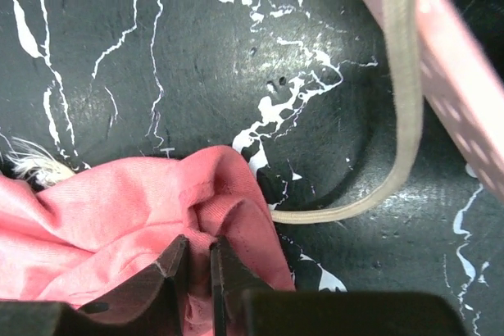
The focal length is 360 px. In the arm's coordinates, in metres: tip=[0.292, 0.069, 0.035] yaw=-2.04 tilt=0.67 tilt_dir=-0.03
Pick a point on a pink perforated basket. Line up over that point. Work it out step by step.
Pink perforated basket: pixel (465, 93)
Going straight down, the gripper lands at: (216, 222)
Gap right in the image ≈ 0.071 m
Gap up in the image ≈ 0.059 m
Image right, in the arm's axes = (cos(yaw), sin(yaw)) = (cos(-2.04), sin(-2.04)) = (-0.452, -0.892)
Image up, in the arm's axes = (-sin(yaw), cos(yaw)) = (0.892, -0.452)
Move = gap right × image right + gap up × image up = 0.071 × (-0.452, -0.892) + 0.059 × (0.892, -0.452) = (0.021, -0.090) m
Target = tip + move = (0.292, 0.069) + (0.021, -0.090) = (0.313, -0.021) m
Distance to move = √(0.021² + (-0.090)²) = 0.092 m
Lined up before moving (within 0.02 m)? 0.092 ≥ 0.02, so no
